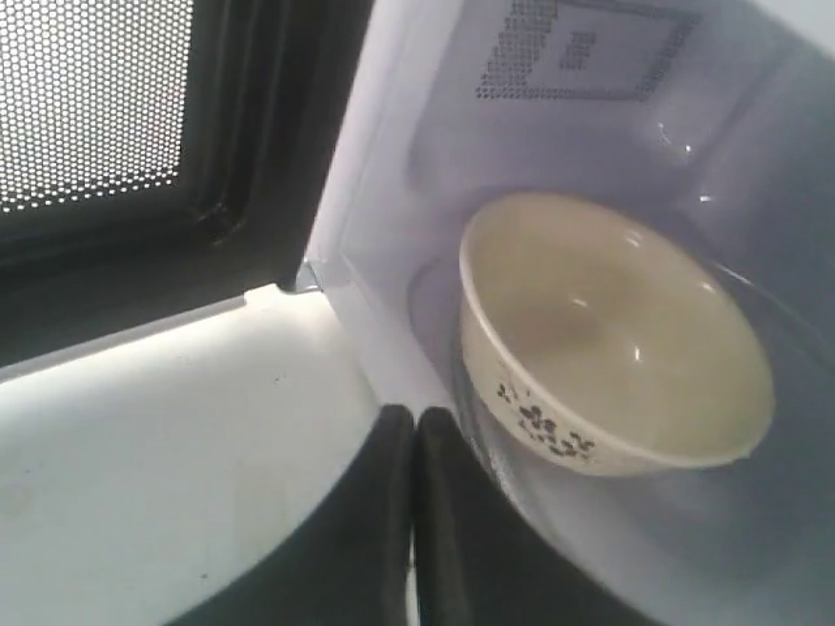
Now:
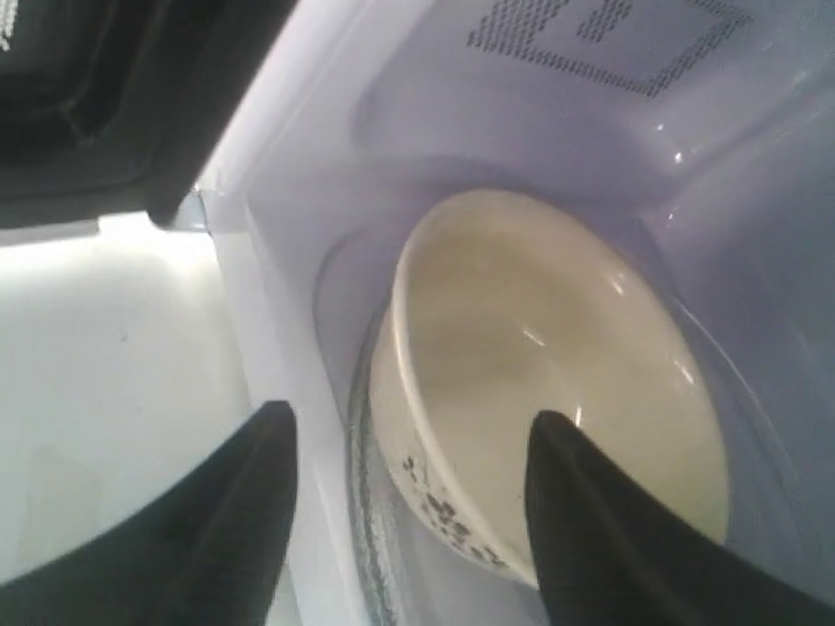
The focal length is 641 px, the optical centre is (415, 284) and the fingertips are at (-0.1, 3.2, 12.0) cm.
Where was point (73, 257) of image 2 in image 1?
[230, 326]
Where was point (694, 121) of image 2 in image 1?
[686, 113]
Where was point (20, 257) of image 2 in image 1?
[196, 330]
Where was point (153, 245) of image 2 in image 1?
[283, 308]
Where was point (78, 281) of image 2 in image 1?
[238, 340]
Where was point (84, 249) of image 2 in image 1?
[236, 319]
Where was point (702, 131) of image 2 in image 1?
[695, 119]
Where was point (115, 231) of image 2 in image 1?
[256, 301]
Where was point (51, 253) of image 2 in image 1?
[216, 324]
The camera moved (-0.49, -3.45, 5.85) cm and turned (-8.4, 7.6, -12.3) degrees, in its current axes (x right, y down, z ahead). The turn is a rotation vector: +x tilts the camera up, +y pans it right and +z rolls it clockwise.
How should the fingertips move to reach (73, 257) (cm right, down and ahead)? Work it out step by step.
Match in image 1: (230, 326)
Lens distortion: small
Without the rotation = (230, 326) rotated by (8.4, -7.6, 12.3) degrees = (138, 180)
Parallax in y = 180 − 257 = -77 px
Pixels from centre = 180 − 284 = -104 px
Depth = (focal length × move down − pixels from centre × move ahead) ÷ parallax = (641 × (-3.45) − (-104) × 5.85) ÷ (-77) = (-2211.45 − (-608.4)) ÷ (-77) = -1603.05 ÷ (-77) = 20.8 cm
Right of the camera = (x − centre x) × depth ÷ focal length = (73 − 415) × 20.8 ÷ 641 = -11.1 cm
Down from the camera = (y − centre y) × depth ÷ focal length = (257 − 284) × 20.8 ÷ 641 = -0.9 cm
From the fingertips = (right, down, depth) − fingertips = (-11.1, -0.9, 20.8) − (-0.1, 3.2, 12.0) = (-11.0, -4.1, 8.8) cm
Would closing now pinch that exact spot? no
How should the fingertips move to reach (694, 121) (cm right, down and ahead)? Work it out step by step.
Match in image 1: (686, 113)
Lens distortion: small
Without the rotation = (686, 113) rotated by (8.4, -7.6, 12.3) degrees = (640, 73)
Parallax in x = 640 − 694 = -54 px
Pixels from centre = 640 − 415 = 225 px
Depth = (focal length × move right − pixels from centre × move ahead) ÷ parallax = (641 × (-0.49) − 225 × 5.85) ÷ (-54) = (-314.09 − 1316.25) ÷ (-54) = -1630.34 ÷ (-54) = 30.2 cm
Right of the camera ≈ 13.0 cm
Down from the camera ≈ -7.6 cm
From the fingertips = (right, down, depth) − fingertips = (13.0, -7.6, 30.2) − (-0.1, 3.2, 12.0) = (13.1, -10.8, 18.2) cm
Would closing now pinch that exact spot? no
